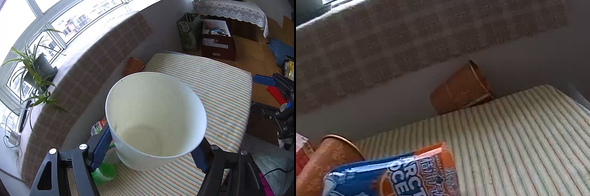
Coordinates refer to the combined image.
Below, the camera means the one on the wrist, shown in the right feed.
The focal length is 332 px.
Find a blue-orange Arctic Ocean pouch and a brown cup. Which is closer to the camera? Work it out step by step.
Blue-orange Arctic Ocean pouch: pixel (395, 190), depth ≈ 27.6 cm
Brown cup: pixel (463, 88), depth ≈ 48.0 cm
Depths: 27.6 < 48.0
Answer: blue-orange Arctic Ocean pouch
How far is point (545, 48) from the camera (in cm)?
50.6
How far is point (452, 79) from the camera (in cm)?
49.3
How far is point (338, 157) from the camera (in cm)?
34.6
